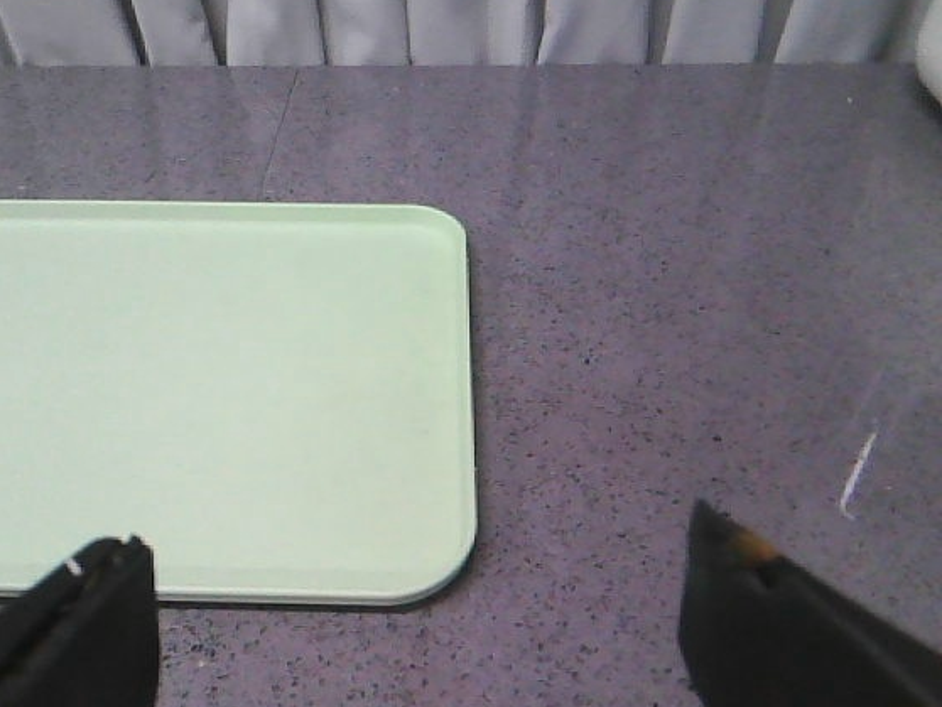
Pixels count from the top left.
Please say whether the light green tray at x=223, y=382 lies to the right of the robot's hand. No
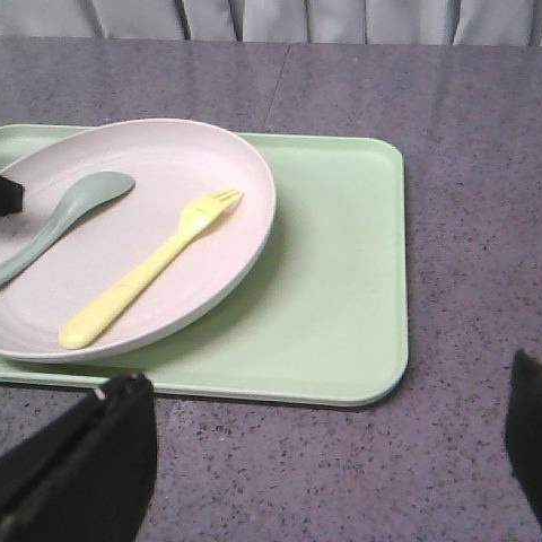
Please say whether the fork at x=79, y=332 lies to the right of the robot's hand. No
